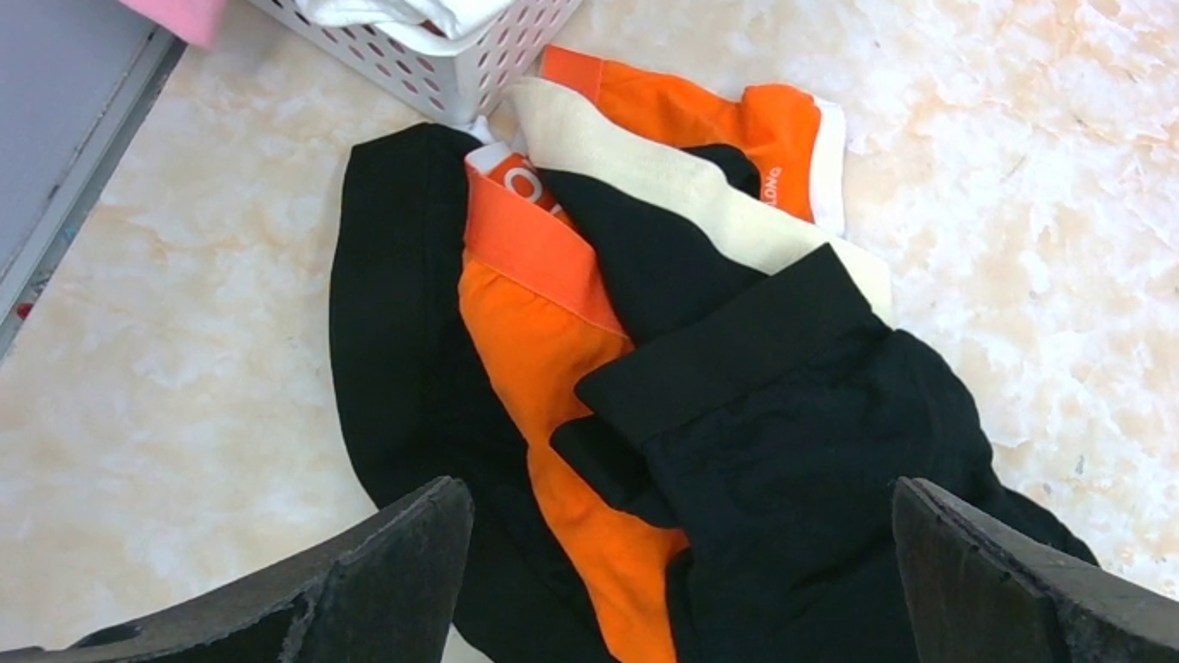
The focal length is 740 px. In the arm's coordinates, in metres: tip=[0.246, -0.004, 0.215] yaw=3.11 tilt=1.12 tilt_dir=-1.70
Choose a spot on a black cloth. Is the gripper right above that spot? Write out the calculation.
Black cloth: at (780, 401)
Going straight down, the gripper lands at: (603, 540)
Error right in the image ≈ 0.064 m
Error up in the image ≈ 0.052 m
Image right, in the arm's axes = (cos(yaw), sin(yaw)) = (cos(3.11), sin(3.11)) = (-1.000, 0.032)
Image up, in the arm's axes = (-sin(yaw), cos(yaw)) = (-0.032, -1.000)
Move = error right · image right + error up · image up = 0.064 · (-1.000, 0.032) + 0.052 · (-0.032, -1.000) = (-0.066, -0.050) m
New position = tip + move = (0.246, -0.004) + (-0.066, -0.050) = (0.180, -0.054) m
Length of the move = √((-0.066)² + (-0.050)²) = 0.083 m
Lined up (within 0.02 m)? 0.083 ≥ 0.02, so no
